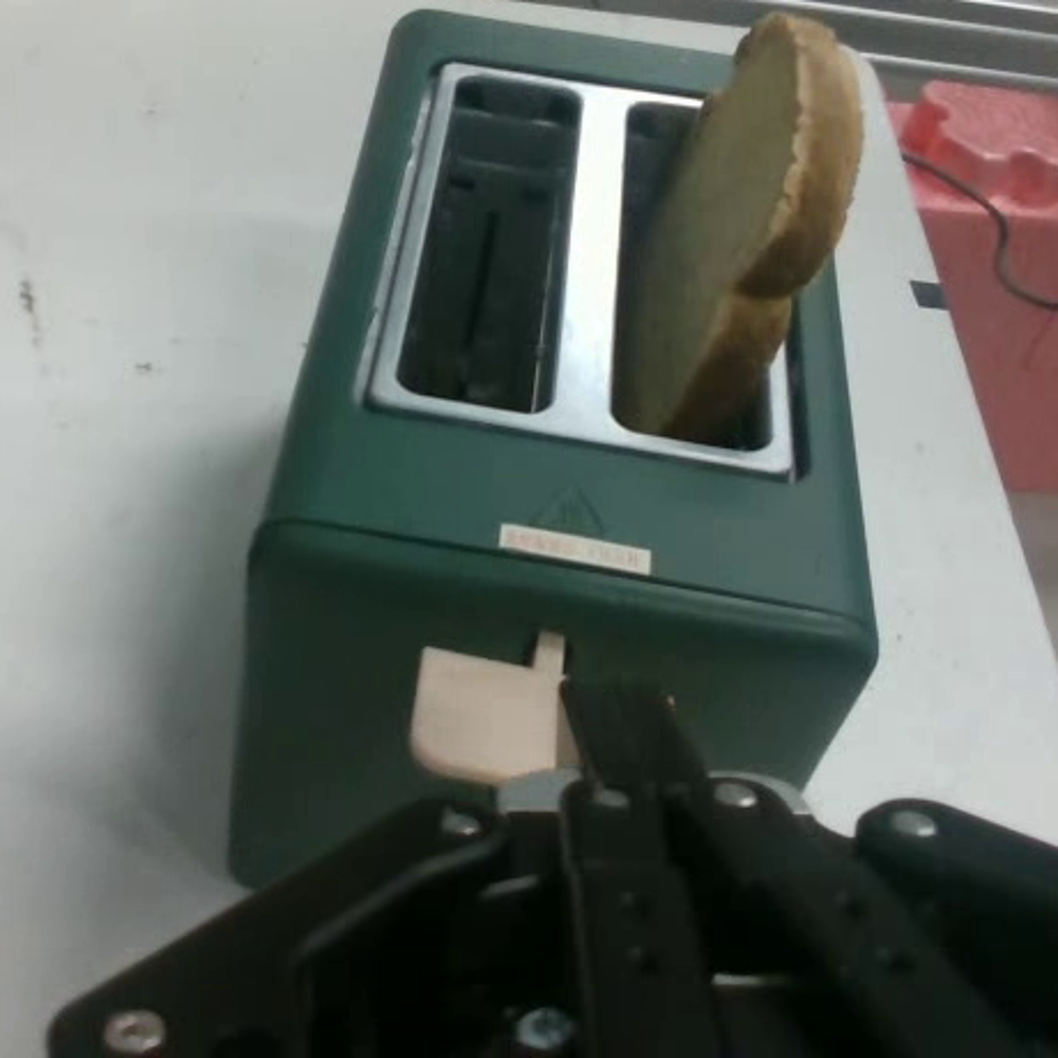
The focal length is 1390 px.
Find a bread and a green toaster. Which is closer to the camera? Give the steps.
Bread: at (753, 212), depth ~ 31.1 cm
Green toaster: at (465, 504), depth ~ 28.1 cm
Compare the depths: 28.1 < 31.1
Closer to the camera: green toaster
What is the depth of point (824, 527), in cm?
28.7
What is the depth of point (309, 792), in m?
0.337
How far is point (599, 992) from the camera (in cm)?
10.2
